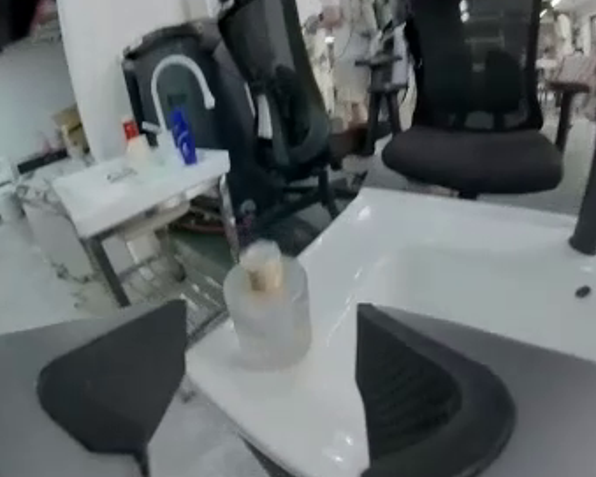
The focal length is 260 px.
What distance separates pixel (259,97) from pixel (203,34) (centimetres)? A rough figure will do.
43 cm

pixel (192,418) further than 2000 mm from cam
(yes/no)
No

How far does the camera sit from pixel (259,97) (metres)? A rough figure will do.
0.92 m

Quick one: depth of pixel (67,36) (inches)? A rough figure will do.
31 in

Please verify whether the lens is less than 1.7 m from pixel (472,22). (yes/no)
Yes

